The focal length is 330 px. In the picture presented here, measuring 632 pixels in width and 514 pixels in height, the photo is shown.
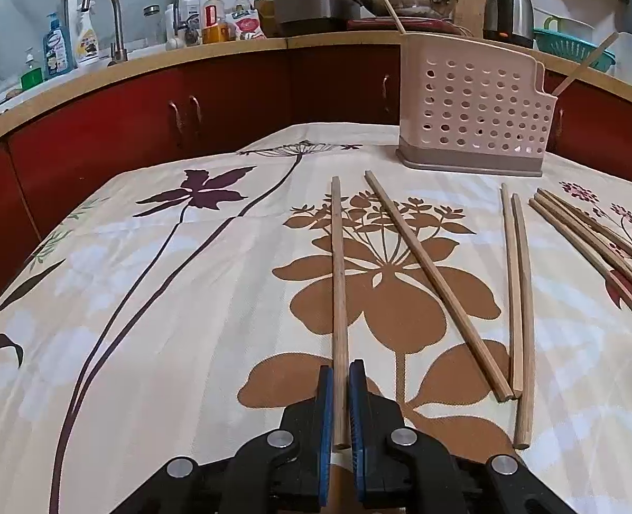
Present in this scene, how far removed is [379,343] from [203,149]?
739 millimetres

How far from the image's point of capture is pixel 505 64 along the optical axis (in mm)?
245

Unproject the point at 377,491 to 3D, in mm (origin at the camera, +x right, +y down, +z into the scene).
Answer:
(13, 51, 56)

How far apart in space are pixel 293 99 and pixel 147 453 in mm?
1017

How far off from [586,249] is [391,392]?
0.206 m

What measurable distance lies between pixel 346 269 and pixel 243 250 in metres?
0.073

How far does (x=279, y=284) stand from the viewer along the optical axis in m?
0.186

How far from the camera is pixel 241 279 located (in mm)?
192

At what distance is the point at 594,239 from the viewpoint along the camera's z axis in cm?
20.7

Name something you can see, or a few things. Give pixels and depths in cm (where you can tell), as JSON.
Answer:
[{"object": "kettle", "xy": [509, 10]}, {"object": "floral tablecloth", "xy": [168, 309], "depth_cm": 17.6}, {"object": "tap", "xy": [118, 27]}]

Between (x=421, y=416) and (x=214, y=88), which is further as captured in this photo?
(x=214, y=88)

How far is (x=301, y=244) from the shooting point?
218 millimetres

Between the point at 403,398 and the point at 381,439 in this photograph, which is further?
the point at 403,398

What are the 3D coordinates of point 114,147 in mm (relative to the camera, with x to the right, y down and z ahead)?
(-413, -235, 544)

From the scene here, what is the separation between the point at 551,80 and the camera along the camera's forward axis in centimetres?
48.5

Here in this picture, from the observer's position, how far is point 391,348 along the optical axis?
14.4cm

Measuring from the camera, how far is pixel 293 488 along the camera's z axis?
0.190ft

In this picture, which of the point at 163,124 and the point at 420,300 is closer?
the point at 420,300
